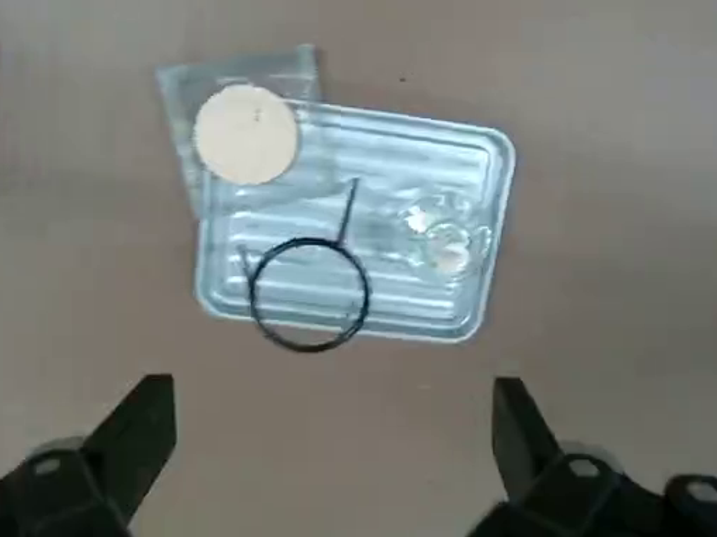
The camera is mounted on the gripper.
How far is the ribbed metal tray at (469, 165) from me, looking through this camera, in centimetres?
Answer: 47.8
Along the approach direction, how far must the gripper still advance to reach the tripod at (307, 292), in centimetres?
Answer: 33.3
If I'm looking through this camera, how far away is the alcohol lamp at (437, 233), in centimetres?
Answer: 49.0
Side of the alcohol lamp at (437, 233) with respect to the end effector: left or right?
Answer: right
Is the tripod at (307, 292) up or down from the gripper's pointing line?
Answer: down
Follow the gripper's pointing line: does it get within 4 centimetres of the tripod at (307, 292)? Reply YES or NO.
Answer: NO.
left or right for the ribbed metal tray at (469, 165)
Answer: right
